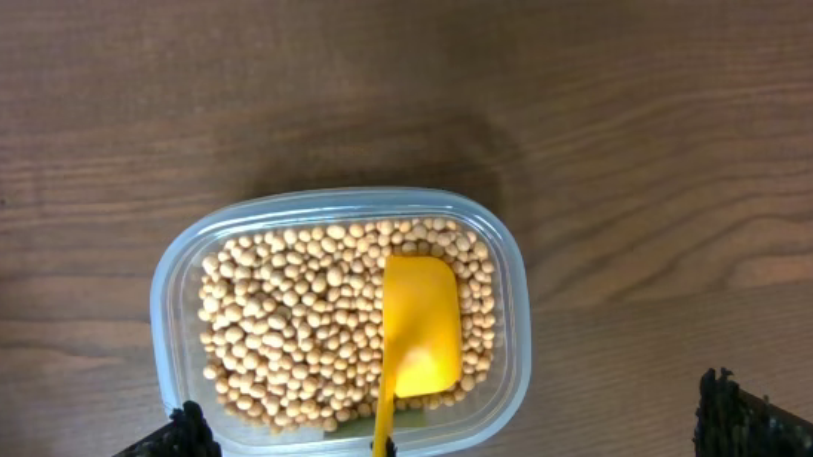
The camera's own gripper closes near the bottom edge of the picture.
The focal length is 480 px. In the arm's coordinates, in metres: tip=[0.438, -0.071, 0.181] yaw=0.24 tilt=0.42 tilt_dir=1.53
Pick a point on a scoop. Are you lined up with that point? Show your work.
Scoop: pixel (422, 306)
Spot straight below the gripper: (407, 339)
Gap right in the picture ~ 0.006 m
Gap up in the picture ~ 0.014 m
Picture right, in the arm's axes = (cos(yaw), sin(yaw)) = (cos(0.24), sin(0.24)) = (0.971, 0.238)
Picture up, in the arm's axes = (-sin(yaw), cos(yaw)) = (-0.238, 0.971)
Move = gap right * picture right + gap up * picture up = 0.006 * (0.971, 0.238) + 0.014 * (-0.238, 0.971) = (0.002, 0.015) m
New position = tip + move = (0.438, -0.071) + (0.002, 0.015) = (0.440, -0.056) m
Distance to move = sqrt(0.002**2 + 0.015**2) = 0.015 m
Lined up (within 0.02 m)? 0.015 < 0.02, so yes
